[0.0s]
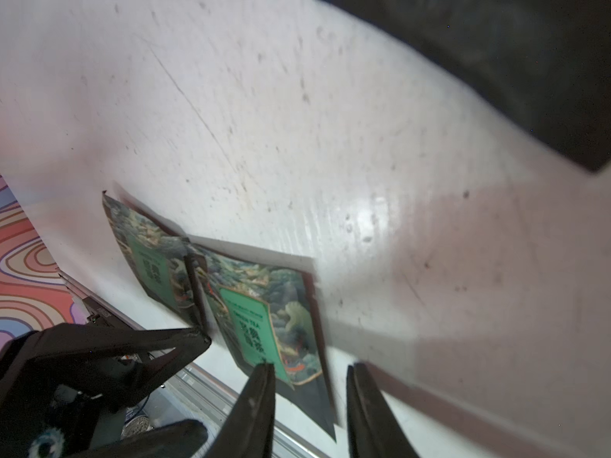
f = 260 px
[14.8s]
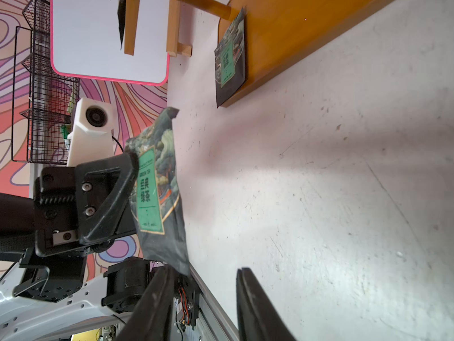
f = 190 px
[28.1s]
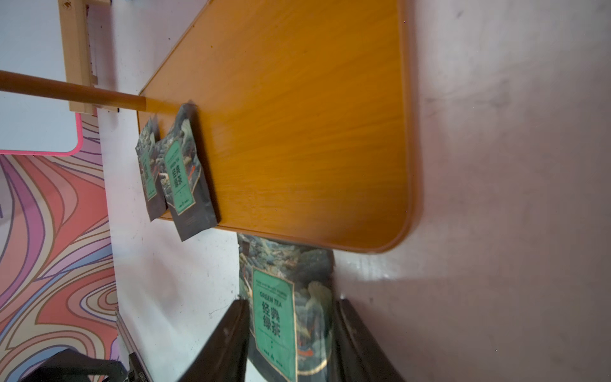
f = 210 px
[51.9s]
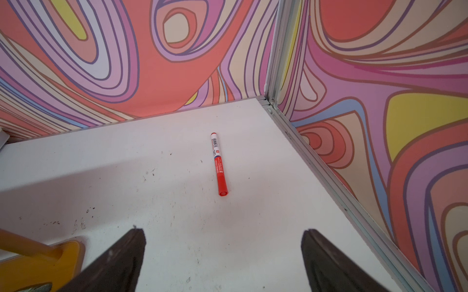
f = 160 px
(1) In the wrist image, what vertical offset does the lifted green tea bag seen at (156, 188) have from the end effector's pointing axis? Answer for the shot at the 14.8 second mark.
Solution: 0.025 m up
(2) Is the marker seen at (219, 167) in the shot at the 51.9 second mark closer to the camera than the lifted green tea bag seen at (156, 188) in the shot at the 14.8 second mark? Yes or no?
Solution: no
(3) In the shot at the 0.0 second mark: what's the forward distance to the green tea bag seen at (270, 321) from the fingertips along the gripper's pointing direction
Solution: 0.024 m
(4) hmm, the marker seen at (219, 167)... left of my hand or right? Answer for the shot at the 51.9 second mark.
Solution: left
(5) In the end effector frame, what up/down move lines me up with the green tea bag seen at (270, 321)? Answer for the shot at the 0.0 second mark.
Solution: 0.003 m up
